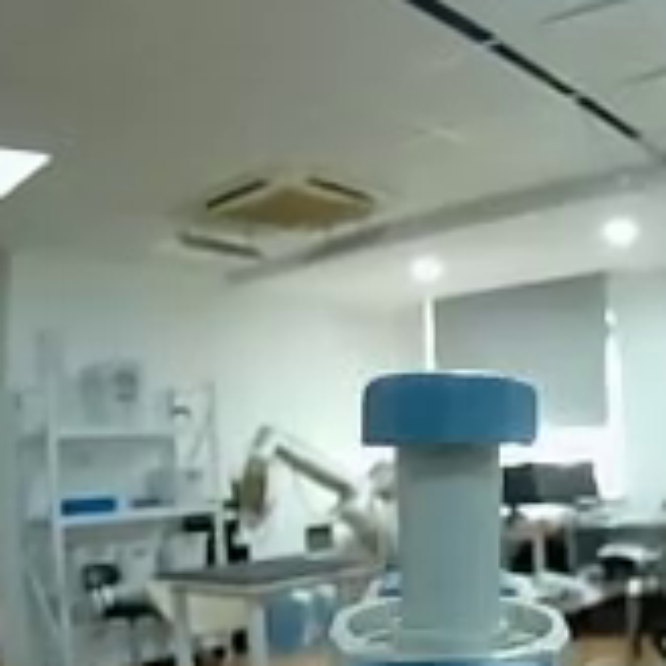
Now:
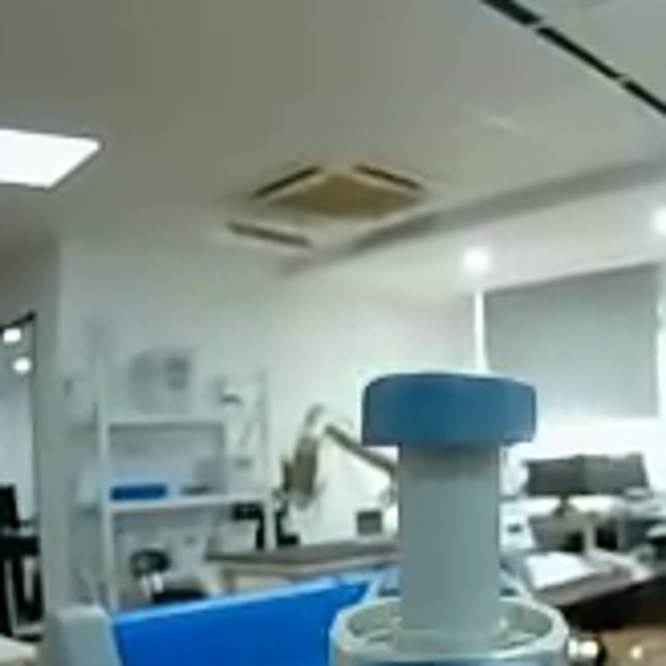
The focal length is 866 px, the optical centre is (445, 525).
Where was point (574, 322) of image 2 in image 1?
[524, 330]
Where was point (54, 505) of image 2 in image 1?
[5, 519]
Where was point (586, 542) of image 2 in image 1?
[536, 553]
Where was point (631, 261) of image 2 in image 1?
[581, 271]
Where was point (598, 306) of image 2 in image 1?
[548, 314]
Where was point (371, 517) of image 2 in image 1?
[321, 533]
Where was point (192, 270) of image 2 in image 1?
[142, 280]
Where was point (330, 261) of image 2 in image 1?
[280, 272]
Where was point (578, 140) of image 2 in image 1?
[530, 153]
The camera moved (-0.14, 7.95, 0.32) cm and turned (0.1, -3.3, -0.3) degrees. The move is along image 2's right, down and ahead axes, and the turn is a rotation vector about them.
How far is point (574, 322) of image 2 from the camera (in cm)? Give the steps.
In image 1: (524, 330)
Lens distortion: small
Without the rotation = (524, 330) rotated by (-0.1, 3.3, 0.3) degrees = (576, 331)
Disparity in y = 331 - 322 = 9 px, too small to triangulate
Depth by eye: about 617.5 cm
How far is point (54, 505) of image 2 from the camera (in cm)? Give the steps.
In image 1: (5, 519)
Lens distortion: too large to triangulate
Depth by eye: about 473.1 cm
